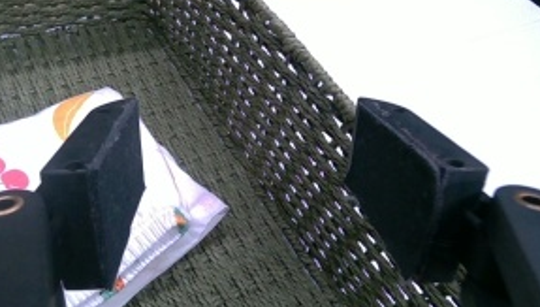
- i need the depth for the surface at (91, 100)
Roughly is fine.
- 0.27 meters
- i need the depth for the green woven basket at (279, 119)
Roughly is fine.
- 0.25 meters
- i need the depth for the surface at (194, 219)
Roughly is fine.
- 0.24 meters
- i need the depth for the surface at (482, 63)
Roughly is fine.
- 0.49 meters
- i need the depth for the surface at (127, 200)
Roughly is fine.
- 0.09 meters
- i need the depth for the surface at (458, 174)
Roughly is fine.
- 0.08 meters
